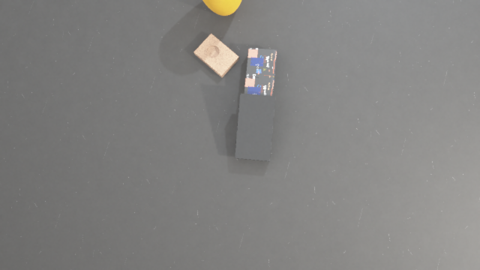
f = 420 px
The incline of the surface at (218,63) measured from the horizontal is 0 deg.
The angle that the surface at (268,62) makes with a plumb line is 90 deg.
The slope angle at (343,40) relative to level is 0 deg.
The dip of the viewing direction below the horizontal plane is 80 deg.
